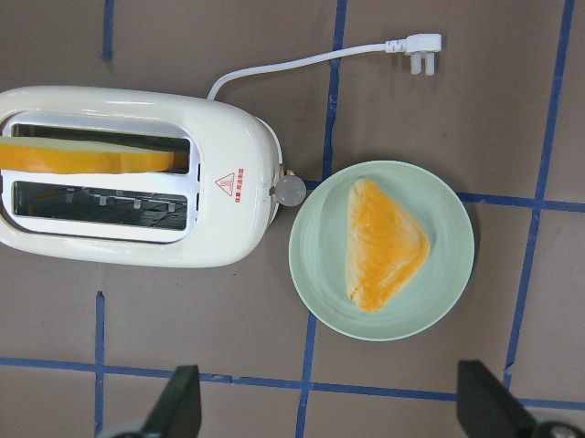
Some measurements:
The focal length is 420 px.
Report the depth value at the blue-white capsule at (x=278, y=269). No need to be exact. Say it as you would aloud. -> not in the image
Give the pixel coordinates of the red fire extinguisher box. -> no red fire extinguisher box in this image
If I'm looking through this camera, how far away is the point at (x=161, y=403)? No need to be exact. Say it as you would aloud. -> twelve centimetres
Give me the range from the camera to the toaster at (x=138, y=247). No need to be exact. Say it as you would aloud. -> thirty-two centimetres
